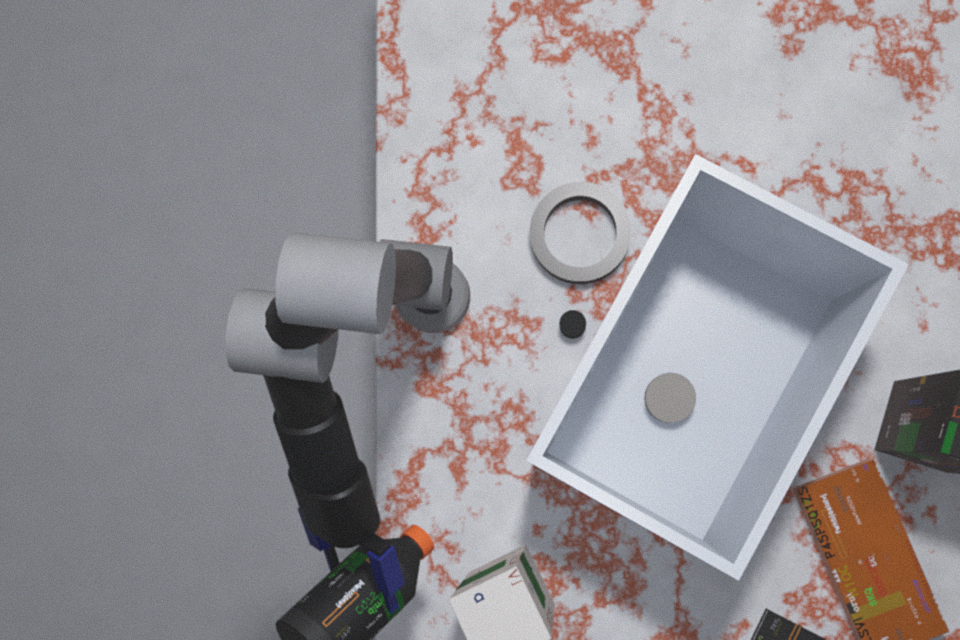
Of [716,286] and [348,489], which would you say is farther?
[716,286]

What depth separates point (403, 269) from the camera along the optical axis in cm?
83.4

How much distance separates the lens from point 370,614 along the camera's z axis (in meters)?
0.914

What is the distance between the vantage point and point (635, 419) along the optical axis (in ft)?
3.729

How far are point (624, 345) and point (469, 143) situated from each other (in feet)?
0.902

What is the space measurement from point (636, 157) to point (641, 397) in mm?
256

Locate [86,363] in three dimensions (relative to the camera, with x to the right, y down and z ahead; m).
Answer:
(-0.669, 0.074, 1.861)

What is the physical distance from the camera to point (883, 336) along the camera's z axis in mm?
1128

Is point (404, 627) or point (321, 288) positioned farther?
point (404, 627)

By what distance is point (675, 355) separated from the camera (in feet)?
3.741

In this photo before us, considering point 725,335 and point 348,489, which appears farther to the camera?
point 725,335

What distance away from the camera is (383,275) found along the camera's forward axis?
27.29 inches

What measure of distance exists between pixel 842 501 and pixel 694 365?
198mm

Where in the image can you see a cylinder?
[670,398]

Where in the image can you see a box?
(505, 600)

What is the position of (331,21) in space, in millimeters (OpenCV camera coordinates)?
(-257, -516, 1890)

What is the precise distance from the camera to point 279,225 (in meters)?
1.859

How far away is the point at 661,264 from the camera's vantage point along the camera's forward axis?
115.2 cm

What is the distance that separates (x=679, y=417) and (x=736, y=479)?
8.6 centimetres
